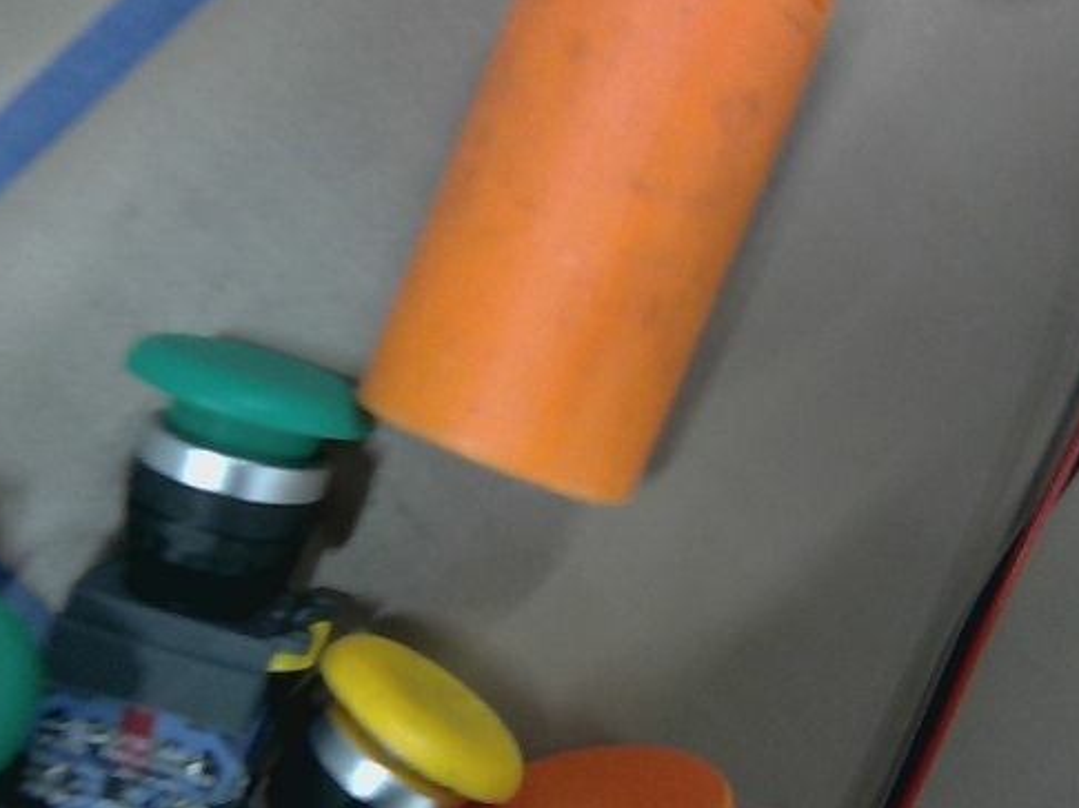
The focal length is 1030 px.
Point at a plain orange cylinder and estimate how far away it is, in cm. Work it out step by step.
Pixel: (644, 78)
Opposite edges: (462, 137), (736, 247)
Size in pixels = sqrt((736 - 462)**2 + (247 - 137)**2) = 295 px
Physical size ~ 4.2 cm
Distance = focal length * physical size / size in pixels = 1030 * 4.2 / 295 = 14.7 cm
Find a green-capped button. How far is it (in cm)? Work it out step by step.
Pixel: (254, 402)
Opposite edges: (128, 367), (365, 435)
Size in pixels = sqrt((365 - 128)**2 + (435 - 367)**2) = 247 px
Physical size ~ 3.5 cm
Distance = focal length * physical size / size in pixels = 1030 * 3.5 / 247 = 14.6 cm
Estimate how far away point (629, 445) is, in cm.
15.0
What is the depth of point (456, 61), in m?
0.176
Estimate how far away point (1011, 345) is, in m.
0.189
